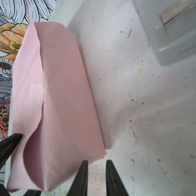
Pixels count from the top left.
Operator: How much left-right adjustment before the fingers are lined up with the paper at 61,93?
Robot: Probably 4.0 cm to the left.
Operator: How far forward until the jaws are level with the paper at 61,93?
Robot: 6.2 cm ahead.
